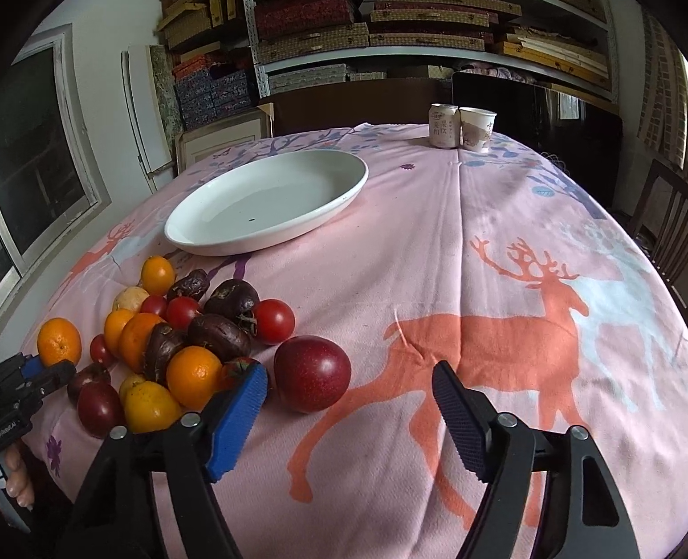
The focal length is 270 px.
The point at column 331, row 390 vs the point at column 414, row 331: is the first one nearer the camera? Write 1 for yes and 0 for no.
1
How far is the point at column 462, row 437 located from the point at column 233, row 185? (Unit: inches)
Approx. 16.7 in
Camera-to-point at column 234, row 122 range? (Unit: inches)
Approx. 46.9 in
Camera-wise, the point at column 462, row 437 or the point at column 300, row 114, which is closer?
The point at column 462, row 437
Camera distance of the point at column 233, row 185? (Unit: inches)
Approx. 15.1 in
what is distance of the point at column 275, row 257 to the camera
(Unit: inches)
Approx. 9.6 in
